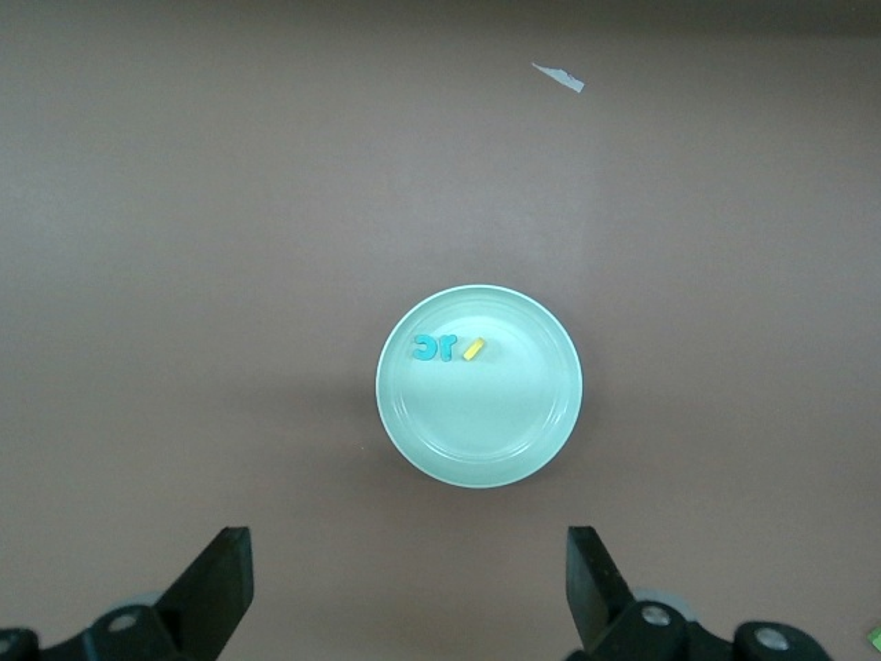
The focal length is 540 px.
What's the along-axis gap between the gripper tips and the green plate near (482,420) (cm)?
36.6 cm
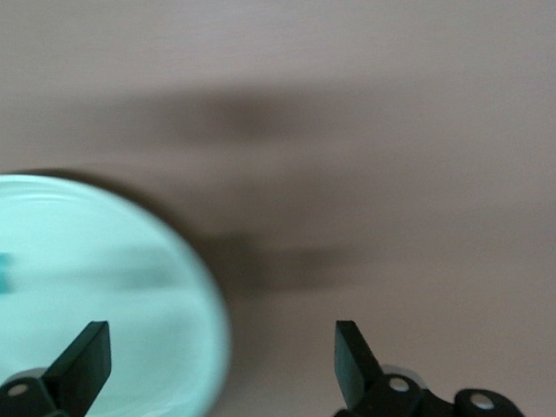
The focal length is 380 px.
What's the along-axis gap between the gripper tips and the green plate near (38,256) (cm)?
5.5 cm
